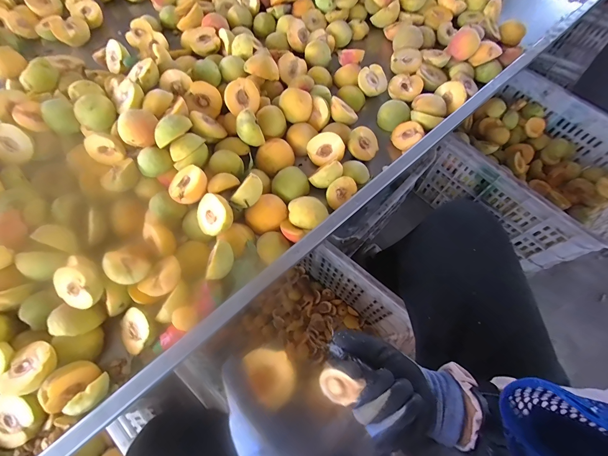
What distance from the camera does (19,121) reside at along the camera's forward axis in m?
0.475

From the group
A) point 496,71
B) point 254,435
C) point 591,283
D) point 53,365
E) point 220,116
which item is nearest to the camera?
point 254,435

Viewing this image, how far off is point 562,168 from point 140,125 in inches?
44.34

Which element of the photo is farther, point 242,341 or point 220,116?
point 242,341

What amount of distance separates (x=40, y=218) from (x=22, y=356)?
199 mm

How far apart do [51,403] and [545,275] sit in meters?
1.175

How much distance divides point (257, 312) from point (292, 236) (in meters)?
0.442

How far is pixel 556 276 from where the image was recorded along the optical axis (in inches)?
35.91

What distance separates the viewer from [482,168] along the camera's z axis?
0.777 metres

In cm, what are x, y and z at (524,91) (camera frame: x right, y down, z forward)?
(72.0, -44.5, 98.1)

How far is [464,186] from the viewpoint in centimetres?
86.6

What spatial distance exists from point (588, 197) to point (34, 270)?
48.22 inches

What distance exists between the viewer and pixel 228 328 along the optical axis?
2.649 feet

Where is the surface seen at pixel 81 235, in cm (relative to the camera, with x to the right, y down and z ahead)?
(-34.1, 1.2, 46.0)

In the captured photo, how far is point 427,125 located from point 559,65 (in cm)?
87.2

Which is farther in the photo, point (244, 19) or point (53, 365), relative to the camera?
point (244, 19)

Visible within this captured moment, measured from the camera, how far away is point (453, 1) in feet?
2.545

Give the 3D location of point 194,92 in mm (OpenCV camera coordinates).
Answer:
(-195, -242, 535)

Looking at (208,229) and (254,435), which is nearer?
(254,435)

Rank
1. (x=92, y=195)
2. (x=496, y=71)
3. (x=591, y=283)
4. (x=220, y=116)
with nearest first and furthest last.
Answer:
1. (x=92, y=195)
2. (x=220, y=116)
3. (x=496, y=71)
4. (x=591, y=283)

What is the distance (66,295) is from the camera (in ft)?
1.298

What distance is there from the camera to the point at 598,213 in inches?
31.51

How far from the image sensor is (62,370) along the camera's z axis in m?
0.370
